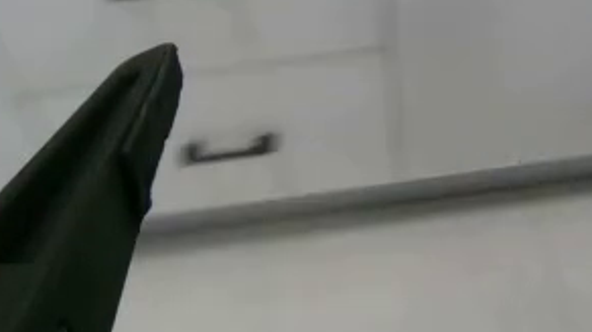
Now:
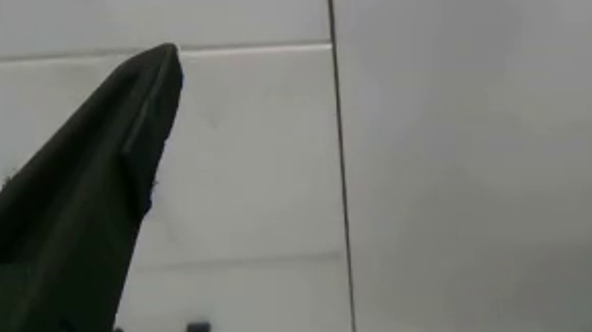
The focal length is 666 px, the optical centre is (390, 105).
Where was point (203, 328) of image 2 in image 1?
[267, 138]
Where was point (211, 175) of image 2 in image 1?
out of view
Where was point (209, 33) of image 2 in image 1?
out of view
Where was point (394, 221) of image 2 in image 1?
[425, 11]
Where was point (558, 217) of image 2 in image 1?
[562, 3]
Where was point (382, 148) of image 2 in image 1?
out of view
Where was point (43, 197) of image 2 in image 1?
on the gripper
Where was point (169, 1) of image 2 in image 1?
out of view
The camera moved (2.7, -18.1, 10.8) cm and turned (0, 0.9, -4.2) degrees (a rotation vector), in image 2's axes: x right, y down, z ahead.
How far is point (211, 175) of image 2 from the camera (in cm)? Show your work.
In image 1: out of view, so can't triangulate
Depth ≈ 47.3 cm
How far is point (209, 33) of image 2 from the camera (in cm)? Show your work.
In image 1: out of view, so can't triangulate
Depth ≈ 39.4 cm
